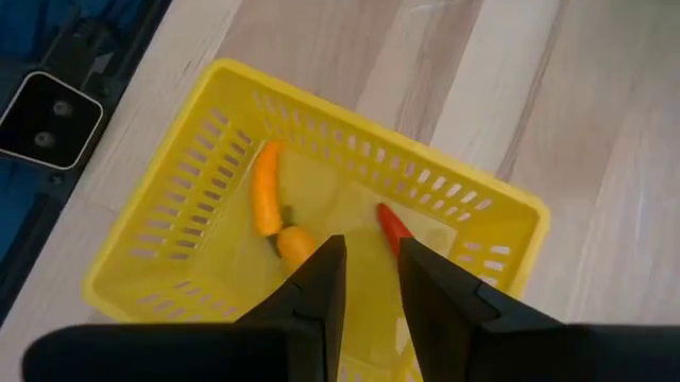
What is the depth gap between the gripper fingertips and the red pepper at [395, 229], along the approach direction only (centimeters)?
6.0 centimeters

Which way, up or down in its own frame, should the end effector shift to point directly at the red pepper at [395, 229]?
Down

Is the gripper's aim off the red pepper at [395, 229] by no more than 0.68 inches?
No

